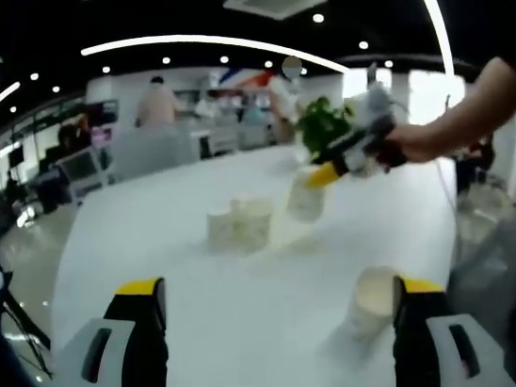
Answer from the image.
Sorting objects by depth in ascending order, with depth measured from the camera, which comes last, the green plant or the white paper cup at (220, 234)? Return JSON. Answer: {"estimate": "the green plant"}
Reading the image from right to left, which do you come to first, the green plant or the white paper cup? Return JSON. Answer: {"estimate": "the green plant"}
Sorting the green plant and the white paper cup by pixel x in ascending order, which comes first, the green plant or the white paper cup? Return JSON. Answer: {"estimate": "the white paper cup"}
Which of the white paper cup or the green plant has the larger y coordinate if y increases downward in the image? Return JSON. Answer: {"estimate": "the white paper cup"}
Printing this photo line by line beginning at the top, would the white paper cup start printing later than the green plant? Return JSON. Answer: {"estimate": "yes"}
